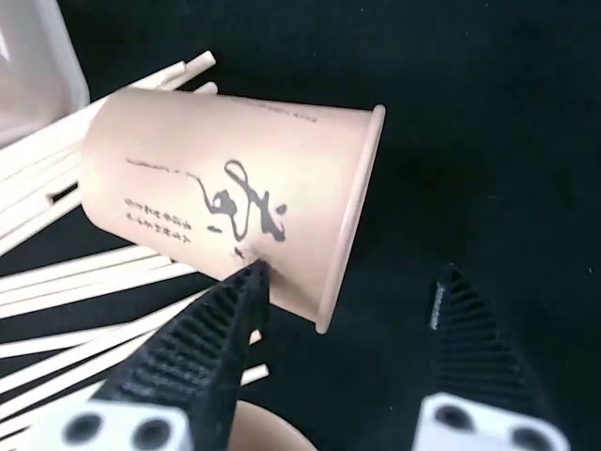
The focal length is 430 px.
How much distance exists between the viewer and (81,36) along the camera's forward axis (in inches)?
7.08

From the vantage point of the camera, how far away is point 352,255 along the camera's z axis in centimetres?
17.9

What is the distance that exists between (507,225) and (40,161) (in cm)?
19.5

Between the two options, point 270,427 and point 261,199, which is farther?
point 270,427

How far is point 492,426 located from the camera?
0.075m

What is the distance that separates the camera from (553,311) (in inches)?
6.91

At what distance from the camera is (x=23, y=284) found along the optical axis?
18.9cm

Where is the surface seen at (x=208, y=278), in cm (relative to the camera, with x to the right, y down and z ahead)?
(-3.7, 2.6, 18.5)

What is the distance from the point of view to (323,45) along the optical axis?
0.173m

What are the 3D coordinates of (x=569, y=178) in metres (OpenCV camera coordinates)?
(0.109, -0.017, 0.171)

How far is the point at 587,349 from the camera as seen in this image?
0.176 meters

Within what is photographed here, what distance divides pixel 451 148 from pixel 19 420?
0.227m

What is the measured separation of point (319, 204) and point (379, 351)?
92mm

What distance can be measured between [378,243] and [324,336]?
4.6 centimetres

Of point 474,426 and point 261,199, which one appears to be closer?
point 474,426

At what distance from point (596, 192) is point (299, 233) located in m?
0.129

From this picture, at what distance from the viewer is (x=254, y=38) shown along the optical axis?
0.175m

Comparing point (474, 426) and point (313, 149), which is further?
point (313, 149)

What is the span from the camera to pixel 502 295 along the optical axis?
0.579ft

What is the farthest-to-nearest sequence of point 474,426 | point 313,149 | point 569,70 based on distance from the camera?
point 569,70, point 313,149, point 474,426

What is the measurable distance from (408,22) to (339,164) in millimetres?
89

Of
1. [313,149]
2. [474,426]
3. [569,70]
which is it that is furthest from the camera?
[569,70]

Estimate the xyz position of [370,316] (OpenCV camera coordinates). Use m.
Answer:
(0.032, 0.041, 0.181)
